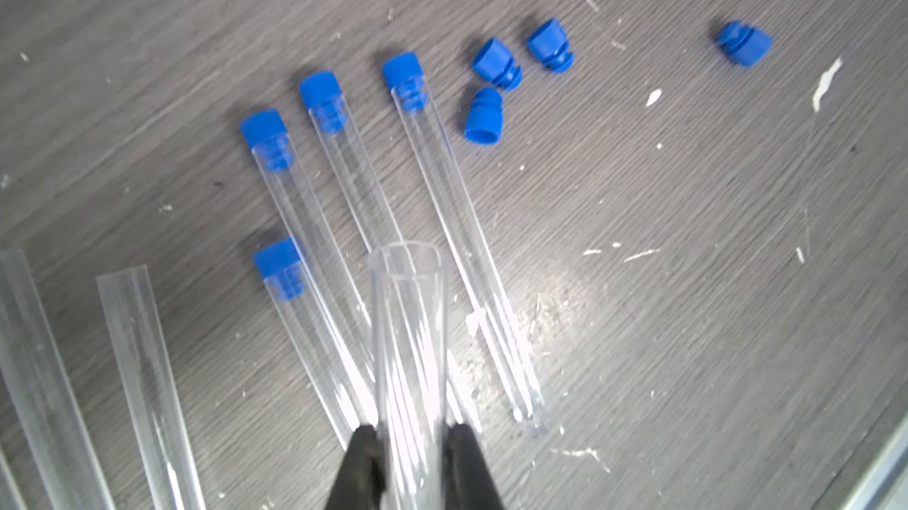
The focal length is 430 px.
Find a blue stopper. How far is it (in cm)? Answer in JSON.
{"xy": [548, 41], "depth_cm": 18.8}
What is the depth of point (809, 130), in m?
0.235
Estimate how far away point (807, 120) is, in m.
0.235
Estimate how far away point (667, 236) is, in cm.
21.2
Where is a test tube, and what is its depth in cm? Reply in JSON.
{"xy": [127, 298], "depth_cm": 15.8}
